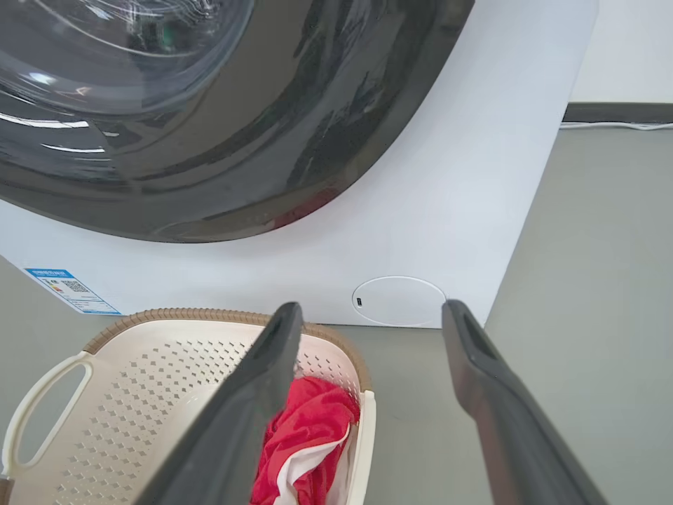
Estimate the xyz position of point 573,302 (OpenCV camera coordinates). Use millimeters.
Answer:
(320, 67, 437)

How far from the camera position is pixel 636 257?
46.1cm

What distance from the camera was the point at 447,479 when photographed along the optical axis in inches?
13.15

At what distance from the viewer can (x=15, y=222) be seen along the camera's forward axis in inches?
16.17

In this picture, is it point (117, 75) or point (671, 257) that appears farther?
point (671, 257)

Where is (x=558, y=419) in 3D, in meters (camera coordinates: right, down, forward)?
(0.244, 0.183, 0.345)

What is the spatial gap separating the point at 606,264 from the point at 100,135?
0.609m

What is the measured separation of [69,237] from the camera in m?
0.412

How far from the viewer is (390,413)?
0.396 metres

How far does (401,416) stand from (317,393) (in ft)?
0.388

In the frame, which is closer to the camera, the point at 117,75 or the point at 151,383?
the point at 117,75

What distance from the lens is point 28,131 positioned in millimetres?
294

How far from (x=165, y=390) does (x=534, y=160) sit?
1.479 ft

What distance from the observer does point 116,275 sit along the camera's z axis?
1.515ft

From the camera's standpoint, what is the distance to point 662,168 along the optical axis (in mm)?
573

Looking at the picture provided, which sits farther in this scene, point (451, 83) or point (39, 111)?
point (39, 111)

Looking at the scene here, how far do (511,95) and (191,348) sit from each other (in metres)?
0.403

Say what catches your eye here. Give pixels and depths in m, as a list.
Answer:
- basket (148,365): 0.392 m
